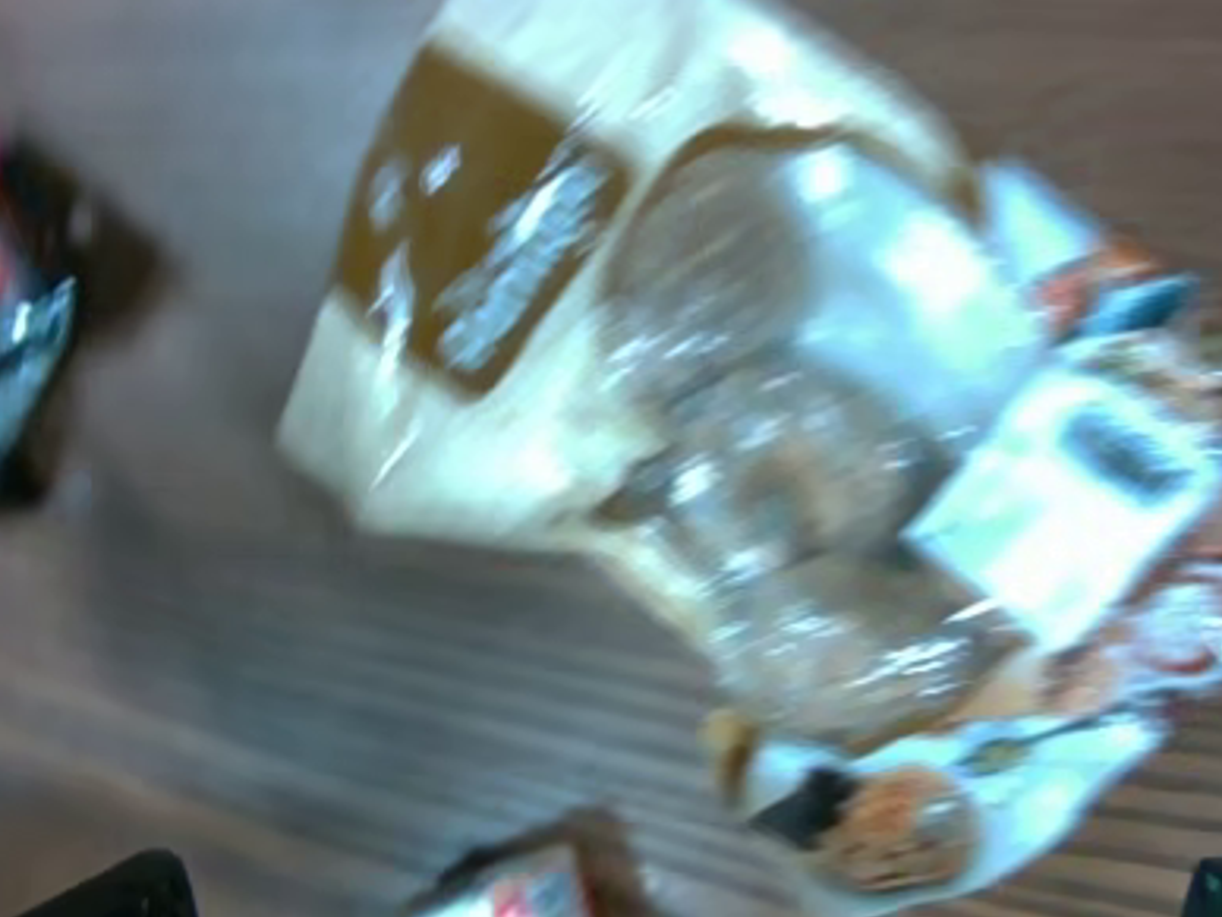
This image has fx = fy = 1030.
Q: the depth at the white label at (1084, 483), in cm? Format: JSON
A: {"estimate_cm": 19.9}
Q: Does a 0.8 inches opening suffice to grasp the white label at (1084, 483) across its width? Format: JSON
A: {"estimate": false}
